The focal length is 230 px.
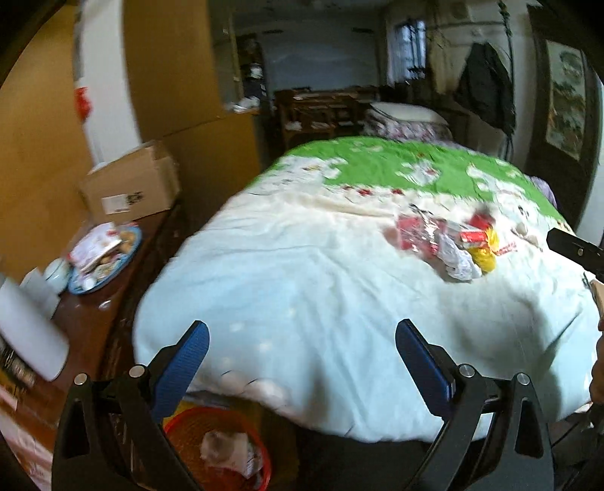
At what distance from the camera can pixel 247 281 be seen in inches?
11.29

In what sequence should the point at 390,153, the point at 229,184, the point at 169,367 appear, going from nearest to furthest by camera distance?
the point at 169,367 → the point at 390,153 → the point at 229,184

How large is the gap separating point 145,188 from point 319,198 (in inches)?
27.64

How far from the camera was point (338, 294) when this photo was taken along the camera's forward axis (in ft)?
0.844

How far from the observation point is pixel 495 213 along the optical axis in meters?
0.350

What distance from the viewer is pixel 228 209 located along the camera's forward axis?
44.5 cm

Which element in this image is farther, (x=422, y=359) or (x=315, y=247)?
(x=315, y=247)

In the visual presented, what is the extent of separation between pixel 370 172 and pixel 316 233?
276mm

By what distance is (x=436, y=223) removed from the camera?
0.899 feet

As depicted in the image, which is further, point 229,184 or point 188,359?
point 229,184

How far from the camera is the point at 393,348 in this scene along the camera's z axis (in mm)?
200

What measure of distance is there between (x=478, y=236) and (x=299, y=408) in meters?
0.276

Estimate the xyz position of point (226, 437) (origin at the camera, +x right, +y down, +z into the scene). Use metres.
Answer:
(-0.143, 0.333, 0.316)

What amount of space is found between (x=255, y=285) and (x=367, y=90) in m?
4.144

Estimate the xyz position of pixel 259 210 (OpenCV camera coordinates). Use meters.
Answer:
(-0.081, -0.087, 0.418)

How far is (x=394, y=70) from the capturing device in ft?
8.224

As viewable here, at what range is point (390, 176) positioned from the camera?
490mm
